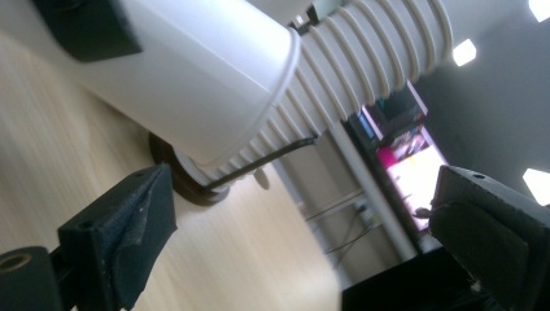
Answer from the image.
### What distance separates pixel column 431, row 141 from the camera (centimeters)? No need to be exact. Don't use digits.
one hundred eighty-three centimetres

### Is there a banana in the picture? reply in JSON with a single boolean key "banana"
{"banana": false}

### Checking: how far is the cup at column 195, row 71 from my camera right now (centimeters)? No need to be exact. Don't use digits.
eleven centimetres

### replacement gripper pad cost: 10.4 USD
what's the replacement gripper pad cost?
10.4 USD

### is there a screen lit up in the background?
Yes, a screen is lit up in the background.

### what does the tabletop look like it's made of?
Wood or wood laminate

